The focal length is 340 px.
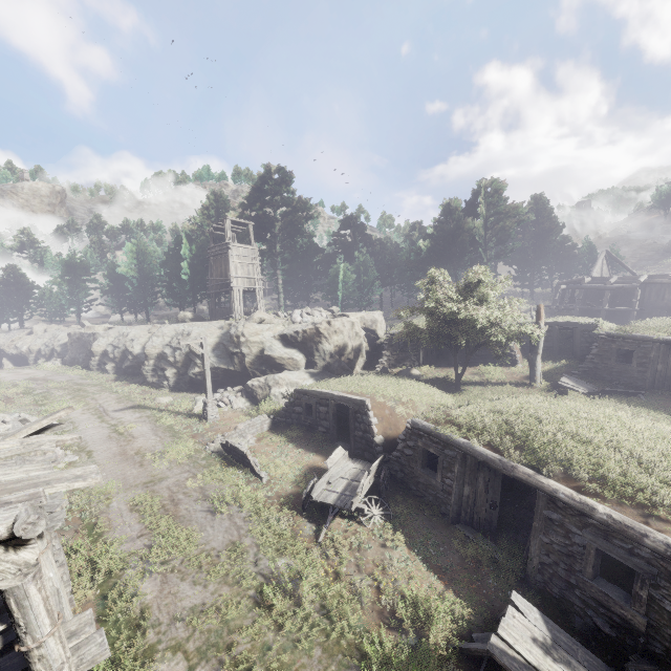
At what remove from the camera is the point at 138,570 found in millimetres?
9078

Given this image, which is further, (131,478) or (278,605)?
(131,478)

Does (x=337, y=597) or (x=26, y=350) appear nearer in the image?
(x=337, y=597)

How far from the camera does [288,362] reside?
2283 cm

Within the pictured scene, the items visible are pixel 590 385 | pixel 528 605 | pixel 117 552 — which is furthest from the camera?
pixel 590 385

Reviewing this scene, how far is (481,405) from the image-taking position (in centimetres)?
1302

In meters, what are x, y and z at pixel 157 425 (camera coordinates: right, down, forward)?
(-9.68, 4.88, 18.27)

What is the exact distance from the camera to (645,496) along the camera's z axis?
7.54 metres

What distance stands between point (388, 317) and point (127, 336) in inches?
1249

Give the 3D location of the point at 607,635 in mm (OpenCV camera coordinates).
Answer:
(6022, 6648, 7426)

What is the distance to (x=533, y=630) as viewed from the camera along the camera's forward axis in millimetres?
6992

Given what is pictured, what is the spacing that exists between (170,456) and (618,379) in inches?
933

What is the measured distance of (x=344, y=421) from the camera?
57.3 feet

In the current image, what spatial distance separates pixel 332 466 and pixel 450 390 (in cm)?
1063

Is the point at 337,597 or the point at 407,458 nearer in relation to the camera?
the point at 337,597

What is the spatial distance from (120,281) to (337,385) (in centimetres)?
5023

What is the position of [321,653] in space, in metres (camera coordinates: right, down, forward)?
(-0.30, 6.77, 7.14)

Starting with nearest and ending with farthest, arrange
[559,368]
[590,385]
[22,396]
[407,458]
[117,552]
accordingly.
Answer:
1. [117,552]
2. [407,458]
3. [590,385]
4. [559,368]
5. [22,396]

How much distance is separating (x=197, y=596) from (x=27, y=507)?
5.78m

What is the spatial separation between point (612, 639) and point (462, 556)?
3.43 meters

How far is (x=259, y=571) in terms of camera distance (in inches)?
358

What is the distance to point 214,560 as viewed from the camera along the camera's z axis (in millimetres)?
9492

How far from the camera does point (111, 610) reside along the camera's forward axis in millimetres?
8086
